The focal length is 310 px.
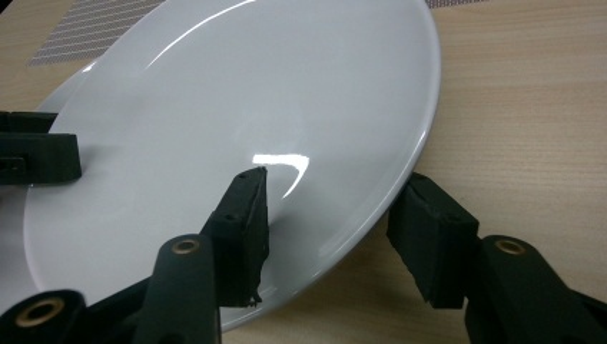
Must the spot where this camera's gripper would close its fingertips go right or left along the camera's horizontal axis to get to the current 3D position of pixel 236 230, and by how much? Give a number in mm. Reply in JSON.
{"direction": "left", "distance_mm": 23}

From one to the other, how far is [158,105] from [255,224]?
0.136 metres

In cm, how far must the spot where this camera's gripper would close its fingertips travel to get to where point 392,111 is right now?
3.5

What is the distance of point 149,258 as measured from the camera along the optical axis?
0.107 m

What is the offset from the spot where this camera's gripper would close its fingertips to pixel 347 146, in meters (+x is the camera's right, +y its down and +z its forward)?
(0.006, -0.015, -0.007)

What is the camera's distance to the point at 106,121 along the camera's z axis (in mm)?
179

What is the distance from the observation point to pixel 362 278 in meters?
0.123

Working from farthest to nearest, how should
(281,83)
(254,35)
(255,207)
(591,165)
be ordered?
(254,35)
(281,83)
(591,165)
(255,207)

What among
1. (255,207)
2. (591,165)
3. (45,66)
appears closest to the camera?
(255,207)

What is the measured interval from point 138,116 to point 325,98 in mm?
115

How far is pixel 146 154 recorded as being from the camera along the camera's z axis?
16.5 centimetres

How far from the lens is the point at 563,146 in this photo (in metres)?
0.122

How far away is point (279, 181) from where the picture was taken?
4.65 inches

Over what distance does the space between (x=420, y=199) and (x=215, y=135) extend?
11.6 cm

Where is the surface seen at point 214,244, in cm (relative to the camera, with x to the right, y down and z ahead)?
(-2.0, 1.6, 6.9)

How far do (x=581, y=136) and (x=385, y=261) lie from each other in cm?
9.1

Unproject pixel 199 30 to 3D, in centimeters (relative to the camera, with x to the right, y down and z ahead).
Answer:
(-6.4, -8.7, 19.2)

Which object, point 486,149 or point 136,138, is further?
point 136,138

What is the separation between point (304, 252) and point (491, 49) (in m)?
0.142

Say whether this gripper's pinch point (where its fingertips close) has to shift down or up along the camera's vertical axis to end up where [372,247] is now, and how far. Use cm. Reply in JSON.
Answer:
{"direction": "down", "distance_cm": 2.4}

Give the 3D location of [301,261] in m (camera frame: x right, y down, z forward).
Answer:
(0.000, 0.024, 0.084)

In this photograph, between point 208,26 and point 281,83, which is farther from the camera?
point 208,26

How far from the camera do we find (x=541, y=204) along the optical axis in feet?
0.378

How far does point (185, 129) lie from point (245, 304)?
0.397 ft

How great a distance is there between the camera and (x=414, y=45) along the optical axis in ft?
0.337

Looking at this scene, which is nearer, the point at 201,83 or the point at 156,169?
the point at 156,169

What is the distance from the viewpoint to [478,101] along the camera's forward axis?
143 millimetres
